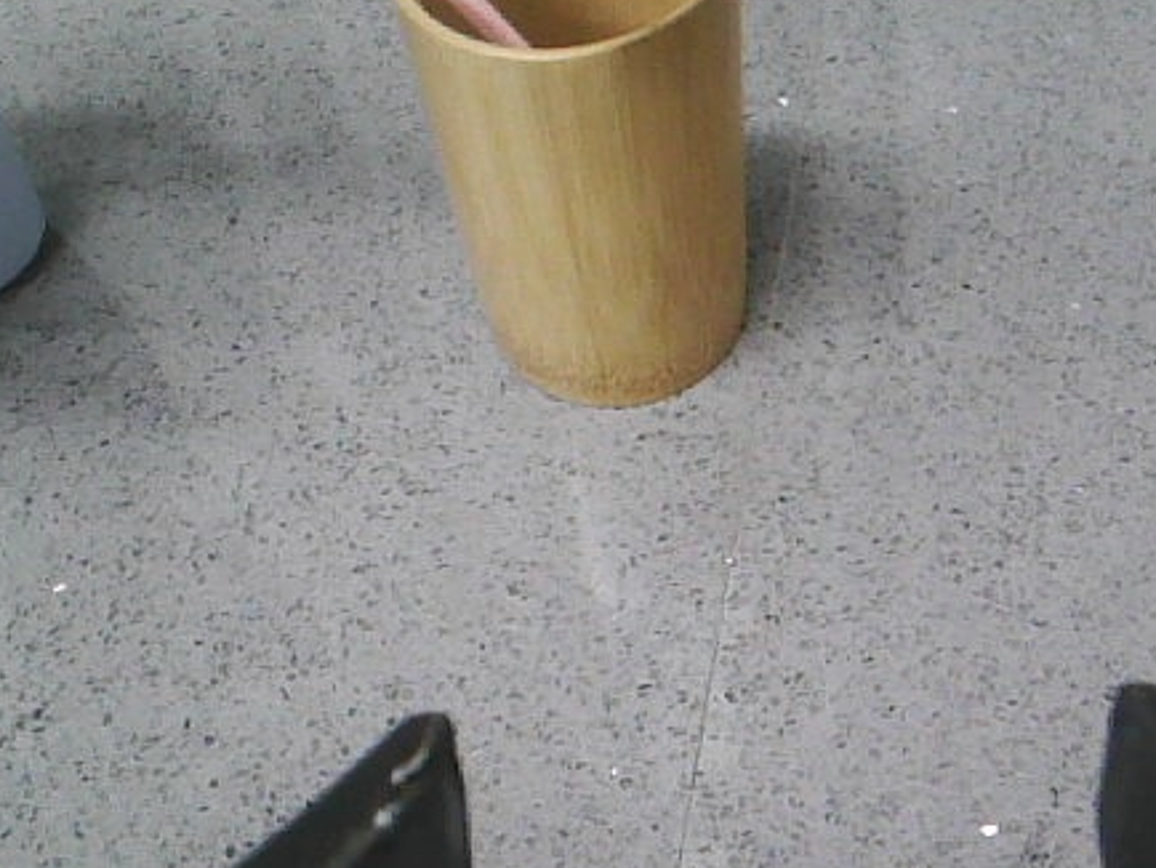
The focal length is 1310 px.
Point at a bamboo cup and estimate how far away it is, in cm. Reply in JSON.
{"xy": [589, 145], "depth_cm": 29.8}
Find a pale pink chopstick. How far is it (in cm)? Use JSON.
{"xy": [467, 3], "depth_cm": 30.5}
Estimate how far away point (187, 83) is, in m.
0.46
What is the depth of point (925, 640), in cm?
34.2
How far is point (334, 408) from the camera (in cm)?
38.1
